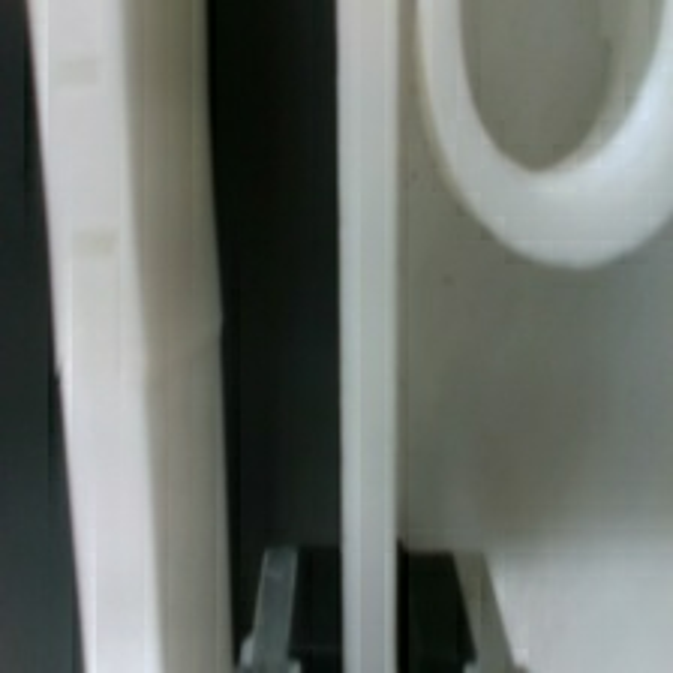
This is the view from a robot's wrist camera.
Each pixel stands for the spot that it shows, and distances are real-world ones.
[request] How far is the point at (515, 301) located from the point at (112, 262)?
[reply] Around 7.5 cm
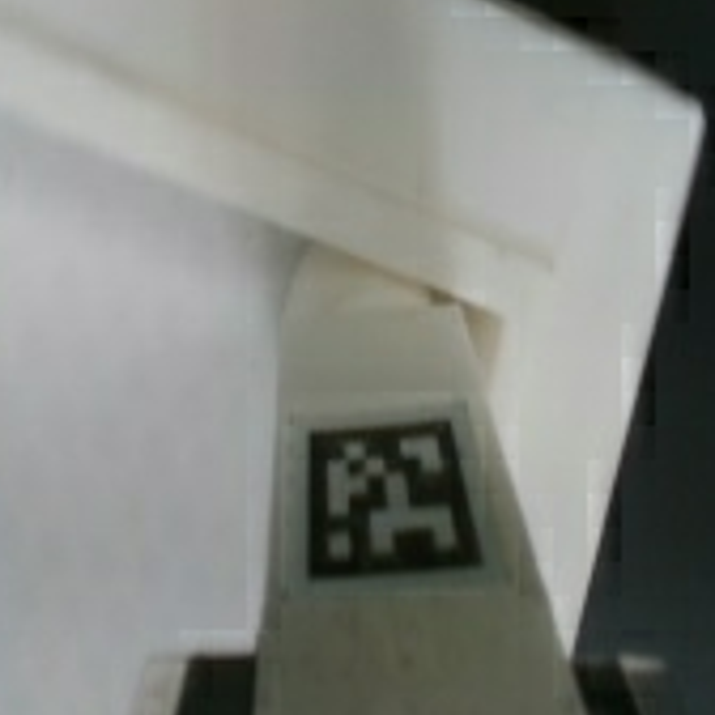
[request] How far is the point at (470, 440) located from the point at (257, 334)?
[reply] Around 6.9 cm
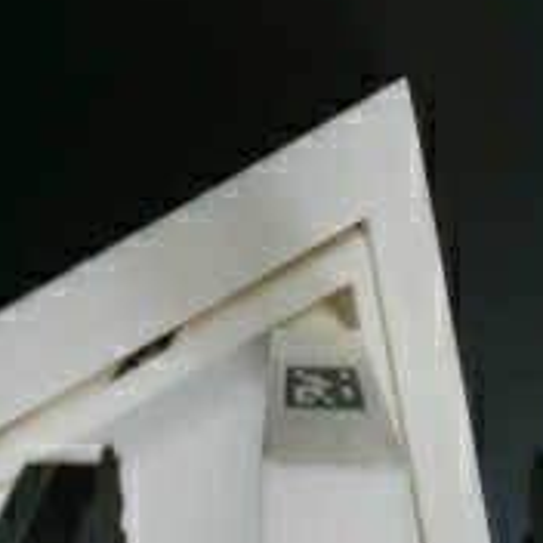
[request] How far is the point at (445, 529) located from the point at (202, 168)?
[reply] Around 11.2 cm
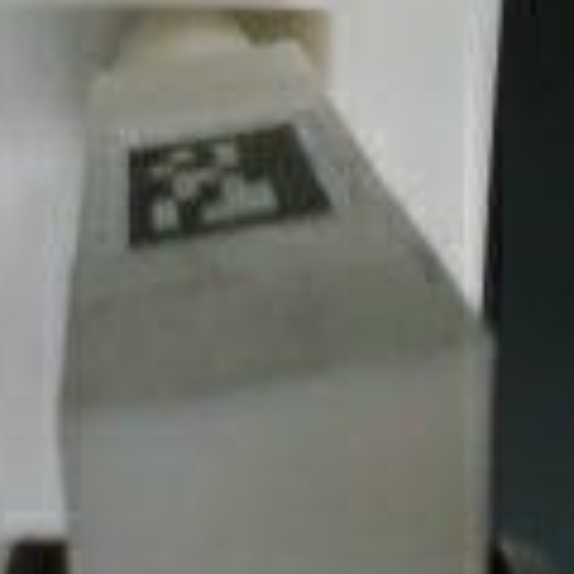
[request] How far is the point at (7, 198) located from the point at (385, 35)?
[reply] Around 7.1 cm
